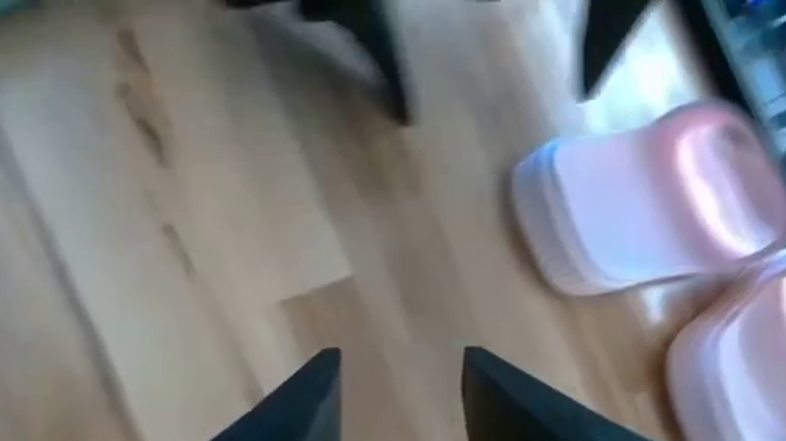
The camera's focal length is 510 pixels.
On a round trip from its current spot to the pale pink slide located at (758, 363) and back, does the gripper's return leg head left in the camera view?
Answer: Yes.
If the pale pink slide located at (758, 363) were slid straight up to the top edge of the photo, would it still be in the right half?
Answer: Yes.
